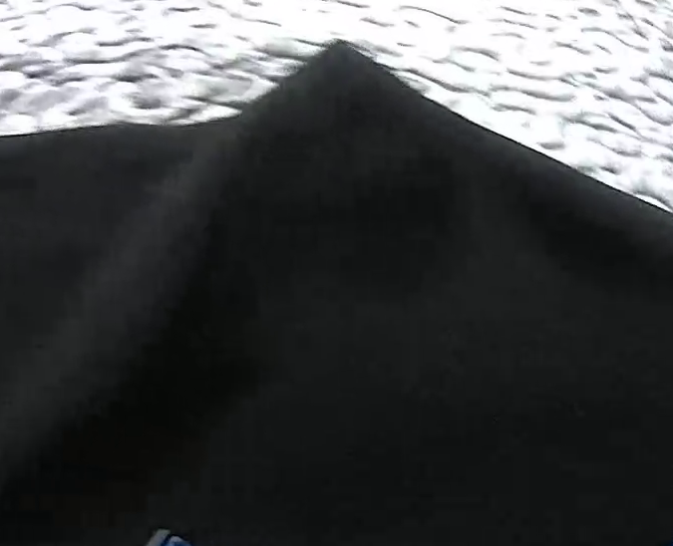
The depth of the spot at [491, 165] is 20.2 cm.
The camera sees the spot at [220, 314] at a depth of 17.2 cm.
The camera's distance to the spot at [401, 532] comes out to 14.2 cm.
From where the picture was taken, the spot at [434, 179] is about 19.9 cm away.
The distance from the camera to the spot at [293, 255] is 18.4 cm.
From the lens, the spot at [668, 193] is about 23.4 cm away.
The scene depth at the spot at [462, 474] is 15.0 cm.
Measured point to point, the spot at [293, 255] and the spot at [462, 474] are 8.0 cm apart.
